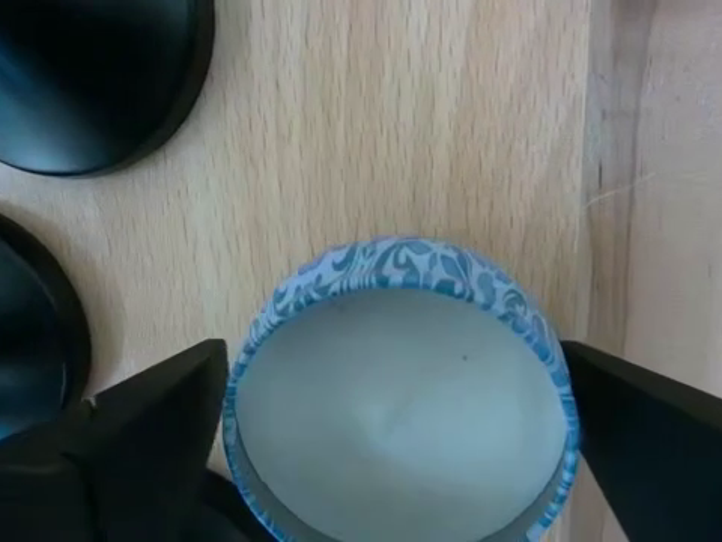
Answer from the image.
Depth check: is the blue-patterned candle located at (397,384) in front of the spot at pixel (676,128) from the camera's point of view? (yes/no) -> yes
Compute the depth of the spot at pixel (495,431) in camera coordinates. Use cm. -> 8.9 cm
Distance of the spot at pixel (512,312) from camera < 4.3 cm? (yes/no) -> no
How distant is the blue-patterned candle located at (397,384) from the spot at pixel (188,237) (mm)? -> 56 mm
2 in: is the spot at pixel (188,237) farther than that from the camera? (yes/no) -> yes
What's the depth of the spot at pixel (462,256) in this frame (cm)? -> 8.0 cm
